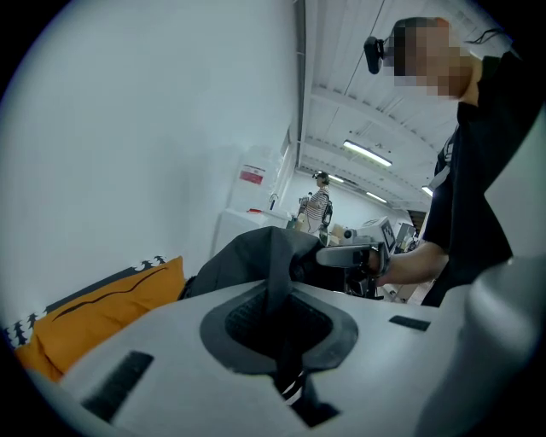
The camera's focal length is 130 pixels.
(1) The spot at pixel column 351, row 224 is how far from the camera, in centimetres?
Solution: 513.5cm
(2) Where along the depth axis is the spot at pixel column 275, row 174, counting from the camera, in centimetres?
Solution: 81.8cm
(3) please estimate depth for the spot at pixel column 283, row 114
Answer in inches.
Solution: 53.3in
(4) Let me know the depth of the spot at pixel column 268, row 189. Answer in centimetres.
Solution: 81.7cm
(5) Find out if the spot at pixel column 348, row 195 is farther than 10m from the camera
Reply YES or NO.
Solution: NO
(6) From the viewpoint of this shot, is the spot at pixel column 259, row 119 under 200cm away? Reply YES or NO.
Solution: YES
